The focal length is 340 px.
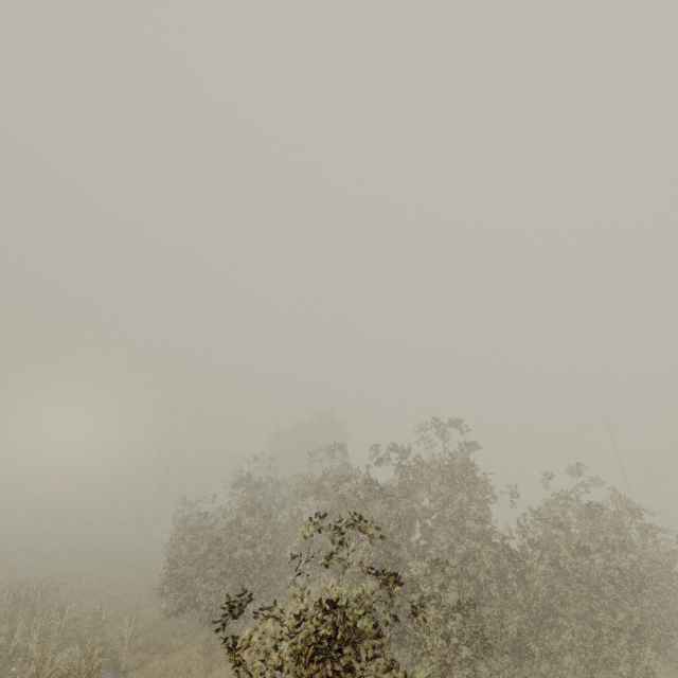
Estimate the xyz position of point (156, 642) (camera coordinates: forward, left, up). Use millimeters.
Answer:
(11641, 6275, -10422)

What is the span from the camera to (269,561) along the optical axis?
13.0m

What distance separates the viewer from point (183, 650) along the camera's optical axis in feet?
37.8

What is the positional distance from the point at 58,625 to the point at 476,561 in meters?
12.9

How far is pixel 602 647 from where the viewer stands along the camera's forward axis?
8414 millimetres

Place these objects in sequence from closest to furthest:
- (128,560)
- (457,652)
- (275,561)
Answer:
1. (457,652)
2. (275,561)
3. (128,560)

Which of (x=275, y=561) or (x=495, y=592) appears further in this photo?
(x=275, y=561)

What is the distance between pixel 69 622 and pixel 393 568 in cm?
1230

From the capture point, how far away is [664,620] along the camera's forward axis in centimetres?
910

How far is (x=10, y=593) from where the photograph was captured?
45.9ft

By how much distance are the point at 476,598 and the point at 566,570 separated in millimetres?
2766

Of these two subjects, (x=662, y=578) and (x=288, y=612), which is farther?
(x=662, y=578)

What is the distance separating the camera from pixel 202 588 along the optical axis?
1319cm

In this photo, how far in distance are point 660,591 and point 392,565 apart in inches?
365

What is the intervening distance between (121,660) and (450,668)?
35.0ft

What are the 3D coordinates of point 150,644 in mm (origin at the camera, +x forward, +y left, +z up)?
(11578, 6422, -10438)

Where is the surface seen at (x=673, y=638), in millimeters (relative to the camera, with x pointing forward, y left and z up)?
(8883, -8758, -7842)

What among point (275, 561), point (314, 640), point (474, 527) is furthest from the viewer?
point (275, 561)

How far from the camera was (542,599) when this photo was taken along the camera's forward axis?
9602 millimetres

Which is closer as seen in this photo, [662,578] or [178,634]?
[662,578]

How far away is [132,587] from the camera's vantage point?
18.4m

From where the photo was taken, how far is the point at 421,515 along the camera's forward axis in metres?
11.0
